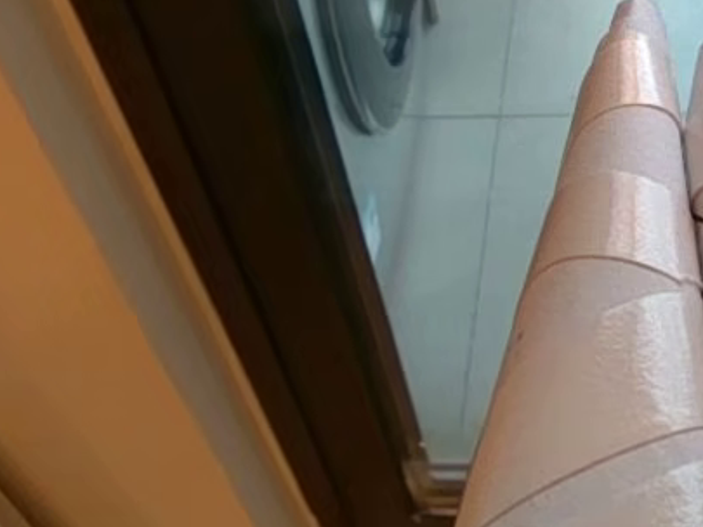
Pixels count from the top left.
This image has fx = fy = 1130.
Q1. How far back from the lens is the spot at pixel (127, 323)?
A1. around 81.4 cm

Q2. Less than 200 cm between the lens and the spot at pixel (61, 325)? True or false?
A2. true

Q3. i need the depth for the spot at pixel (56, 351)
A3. around 87.2 cm

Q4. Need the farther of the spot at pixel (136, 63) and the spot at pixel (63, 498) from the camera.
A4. the spot at pixel (63, 498)

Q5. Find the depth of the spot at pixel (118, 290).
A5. around 78.5 cm

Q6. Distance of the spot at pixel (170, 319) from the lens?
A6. around 86.9 cm

